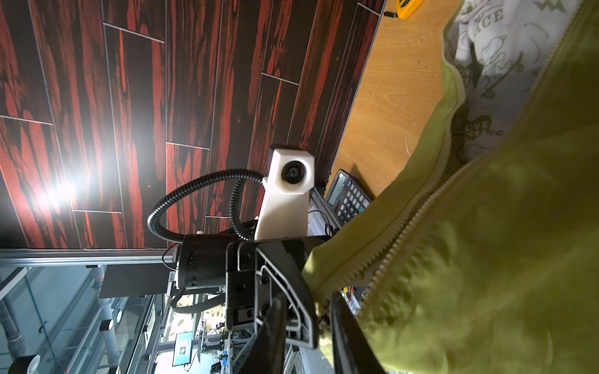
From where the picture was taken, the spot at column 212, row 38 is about 0.51 m away.
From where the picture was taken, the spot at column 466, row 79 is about 0.27 m away.
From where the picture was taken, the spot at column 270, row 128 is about 0.65 m away.
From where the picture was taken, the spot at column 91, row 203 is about 0.59 m away.
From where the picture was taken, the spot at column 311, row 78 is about 0.63 m away.
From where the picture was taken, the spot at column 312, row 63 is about 0.61 m away.
